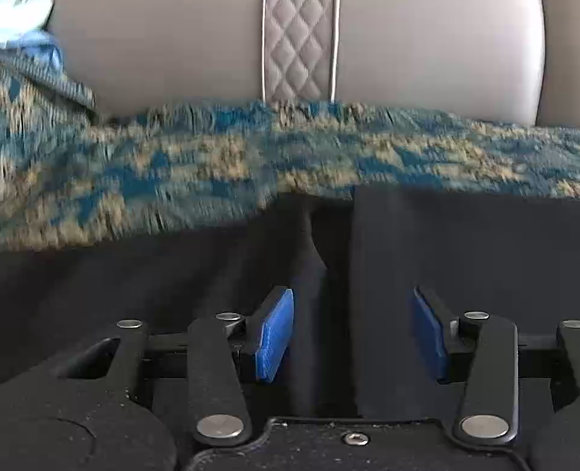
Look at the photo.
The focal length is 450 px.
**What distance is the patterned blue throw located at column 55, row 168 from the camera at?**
Around 0.416 m

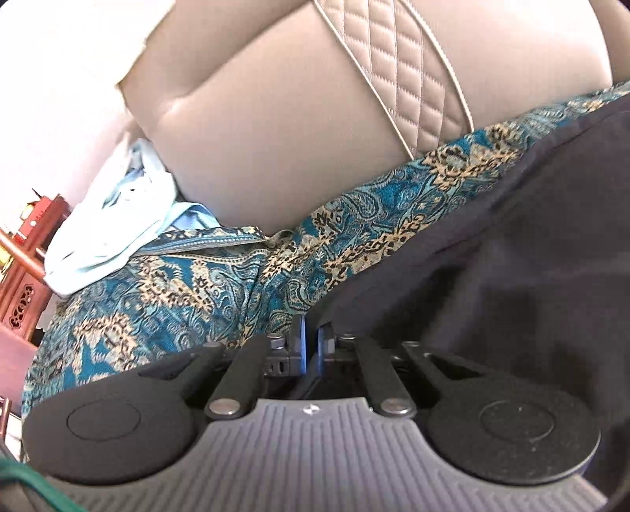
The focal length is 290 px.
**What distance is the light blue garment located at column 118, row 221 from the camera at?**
Around 0.401 m

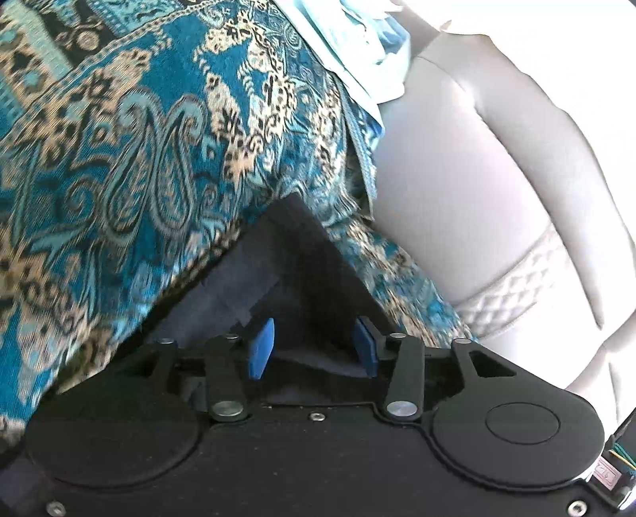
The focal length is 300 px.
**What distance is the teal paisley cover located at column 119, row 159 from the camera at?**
Around 0.118 m

